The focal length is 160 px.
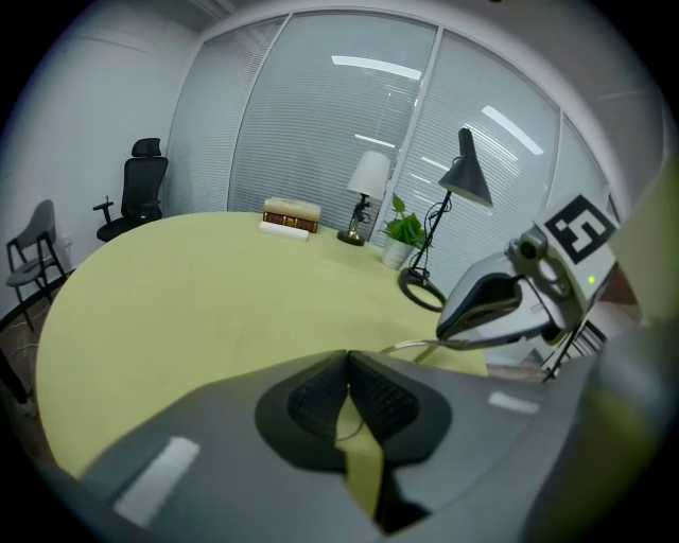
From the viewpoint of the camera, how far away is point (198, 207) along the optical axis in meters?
1.068

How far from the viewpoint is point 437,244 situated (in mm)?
843

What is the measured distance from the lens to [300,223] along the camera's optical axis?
2.025ft

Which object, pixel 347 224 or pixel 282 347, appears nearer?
pixel 282 347

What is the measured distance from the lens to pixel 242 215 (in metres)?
0.613

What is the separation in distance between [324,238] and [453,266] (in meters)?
0.787

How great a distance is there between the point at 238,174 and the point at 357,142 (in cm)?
83.6

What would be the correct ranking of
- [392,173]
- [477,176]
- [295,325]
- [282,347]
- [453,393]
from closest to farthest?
[453,393], [282,347], [295,325], [477,176], [392,173]

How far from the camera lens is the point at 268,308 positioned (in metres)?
0.220

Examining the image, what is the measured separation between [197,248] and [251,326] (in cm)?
27.4

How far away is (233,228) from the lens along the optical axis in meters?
0.460

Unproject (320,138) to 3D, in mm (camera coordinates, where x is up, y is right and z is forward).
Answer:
(759, -127, 767)

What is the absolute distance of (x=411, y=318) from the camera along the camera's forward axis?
0.296 metres

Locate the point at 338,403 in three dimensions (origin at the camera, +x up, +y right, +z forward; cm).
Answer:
(-8.5, -0.2, 8.4)

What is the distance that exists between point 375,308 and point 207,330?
0.878ft

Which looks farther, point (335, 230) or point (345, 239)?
point (335, 230)

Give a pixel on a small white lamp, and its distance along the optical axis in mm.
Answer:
(367,179), 560 mm

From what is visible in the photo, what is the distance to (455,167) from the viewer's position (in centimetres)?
28.9
